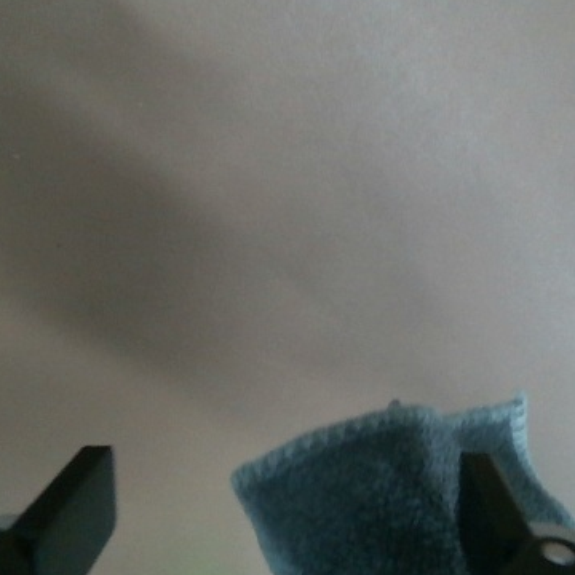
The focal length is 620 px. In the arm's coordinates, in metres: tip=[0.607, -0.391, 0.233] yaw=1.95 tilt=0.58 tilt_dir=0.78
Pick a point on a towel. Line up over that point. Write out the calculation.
Towel: pixel (350, 503)
Spot straight below the gripper: (285, 483)
Offset right in the picture ≈ 0.015 m
Offset up in the picture ≈ -0.002 m
Picture right, in the arm's axes = (cos(yaw), sin(yaw)) = (cos(1.95), sin(1.95)) = (-0.370, 0.929)
Picture up, in the arm's axes = (-sin(yaw), cos(yaw)) = (-0.929, -0.370)
Move = offset right · picture right + offset up · picture up = 0.015 · (-0.370, 0.929) + (-0.002) · (-0.929, -0.370) = (-0.004, 0.015) m
Goal = tip + move = (0.607, -0.391) + (-0.004, 0.015) = (0.603, -0.376) m
Length of the move = √((-0.004)² + 0.015²) = 0.016 m
Lined up already (within 0.02 m)? 0.016 < 0.02, so yes
